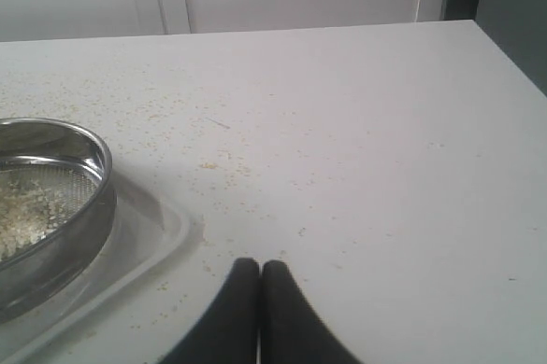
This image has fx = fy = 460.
Query: How far ahead along the tool axis is the sieve @ <79, 223> from the TCP?
Result: Something like 0.164 metres.
Query: how much further forward from the fingertips to the tray @ <151, 232>
Result: Approximately 0.209 metres.
Query: Which side would I find the tray @ <151, 232> on relative to my fingers, left or right?
Result: I'd say left.
Query: How far forward, along the gripper's axis, is the grains @ <0, 213> from the tips of the jaws?
Result: Approximately 0.208 metres.
Query: Relative to the gripper, is the grains @ <0, 213> on the left? Write 1 for yes and 0 for no.
Result: 1
